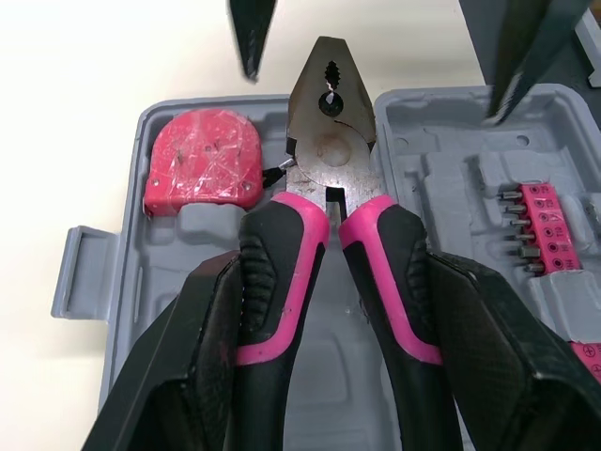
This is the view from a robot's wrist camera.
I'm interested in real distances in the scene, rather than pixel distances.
distance from the spot at pixel (344,194) to the spot at pixel (213,330)? Answer: 5.9cm
Is the spot at pixel (207,325) at less than 3cm from the camera? Reply YES or NO. Answer: NO
How far from the camera would you say the spot at pixel (344,194) is? Answer: 10.8cm
How far from the spot at pixel (546,193) is the spot at pixel (422,283)? Answer: 14.4cm
The spot at pixel (213,330) nearer to the lens than the spot at pixel (546,193)? Reply YES or NO. Answer: YES
For the log: distance between the spot at pixel (425,415) and the spot at pixel (445,380)? Answer: 0.9cm
How far is the spot at pixel (422,283) from me, looking through this camera? Answer: 8.4cm
